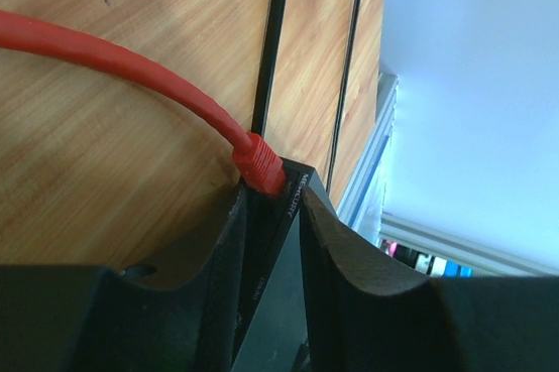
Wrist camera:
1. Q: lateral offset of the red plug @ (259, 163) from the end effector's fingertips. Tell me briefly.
Roughly 0.4 cm left.
